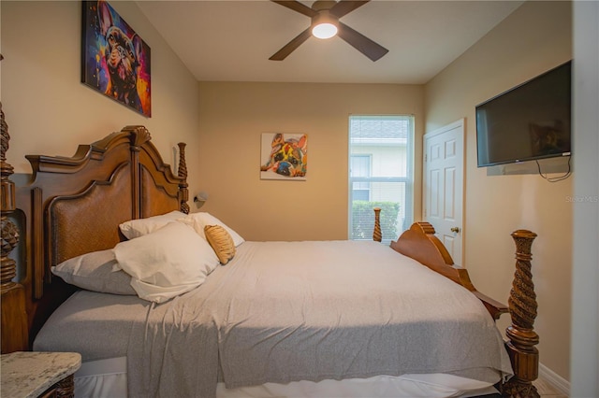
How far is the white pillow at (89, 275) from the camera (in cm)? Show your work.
Edge pixels: (51, 271), (129, 276)
Real span ≈ 35.4 cm
Apparent span = √((129 − 51)² + (276 − 271)²) = 78 px
Focal length ≈ 250 px
Distance from the camera = focal length × real span ÷ apparent span = 250 × 35.4 ÷ 78 = 113.5 cm
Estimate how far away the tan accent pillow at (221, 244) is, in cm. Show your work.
Edge pixels: (206, 225), (228, 262)
Real span ≈ 30.3 cm
Apparent span = √((228 − 206)² + (262 − 225)²) = 43 px
Distance from the camera = focal length × real span ÷ apparent span = 250 × 30.3 ÷ 43 = 176.2 cm
